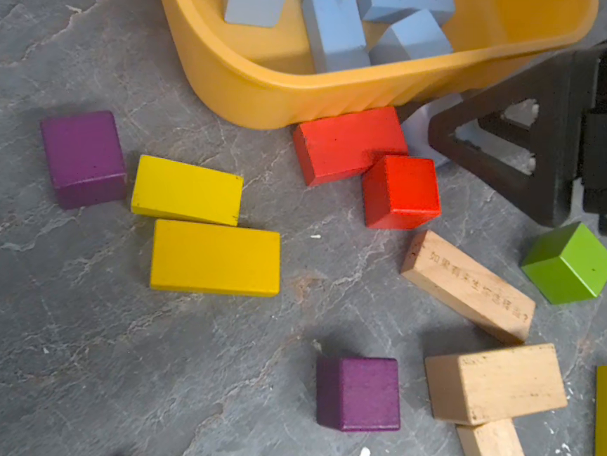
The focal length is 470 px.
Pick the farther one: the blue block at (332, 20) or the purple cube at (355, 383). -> the blue block
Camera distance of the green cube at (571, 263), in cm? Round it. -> approx. 26 centimeters
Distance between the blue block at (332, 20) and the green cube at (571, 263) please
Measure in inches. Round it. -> approx. 7 inches
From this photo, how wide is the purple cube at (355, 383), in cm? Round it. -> approx. 4 centimeters
